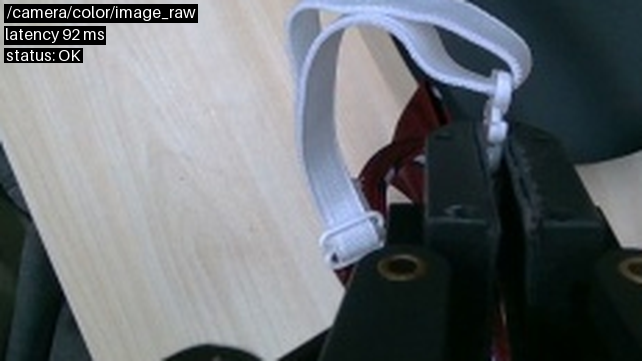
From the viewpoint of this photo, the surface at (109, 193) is 31.3 cm away.
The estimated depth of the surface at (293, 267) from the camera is 29.2 cm.
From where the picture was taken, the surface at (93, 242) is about 31.4 cm away.
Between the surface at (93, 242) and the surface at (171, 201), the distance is 4.2 cm.
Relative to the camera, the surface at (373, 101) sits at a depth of 28.6 cm.
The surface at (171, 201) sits 30.6 cm from the camera.
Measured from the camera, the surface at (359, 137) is 28.7 cm away.
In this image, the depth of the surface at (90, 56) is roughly 31.9 cm.
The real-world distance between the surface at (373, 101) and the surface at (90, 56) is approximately 14.4 cm.
